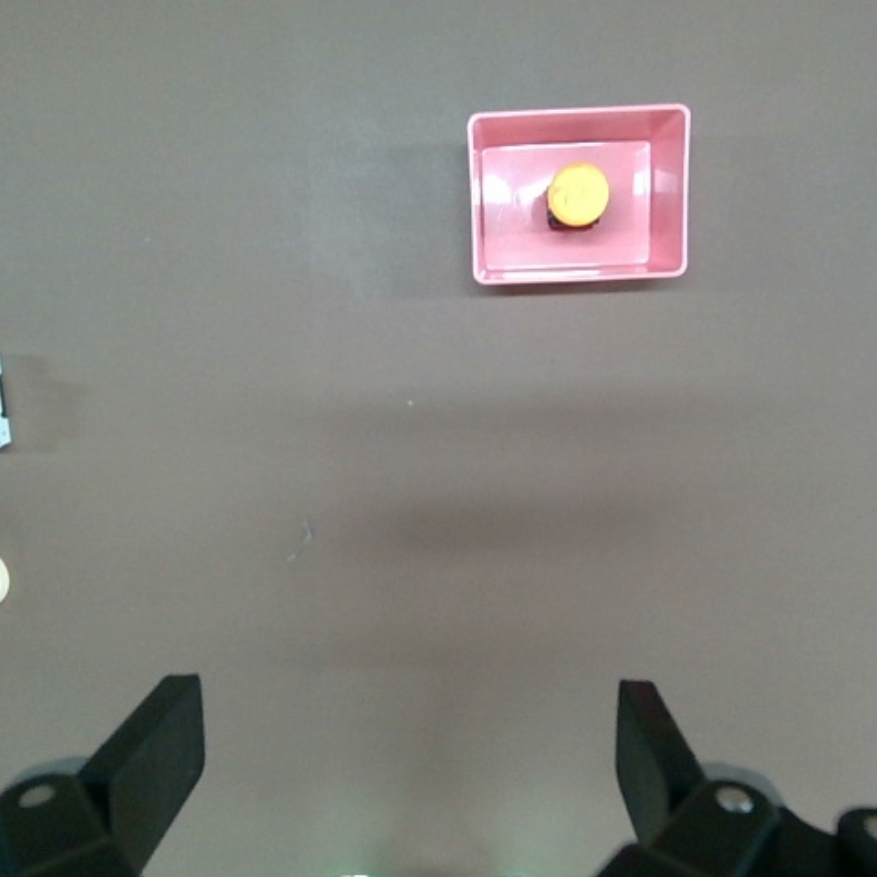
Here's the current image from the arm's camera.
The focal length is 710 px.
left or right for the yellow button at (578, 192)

right

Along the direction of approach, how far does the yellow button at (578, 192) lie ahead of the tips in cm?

31.0cm

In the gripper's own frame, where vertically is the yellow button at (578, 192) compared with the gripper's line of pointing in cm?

18.4cm up

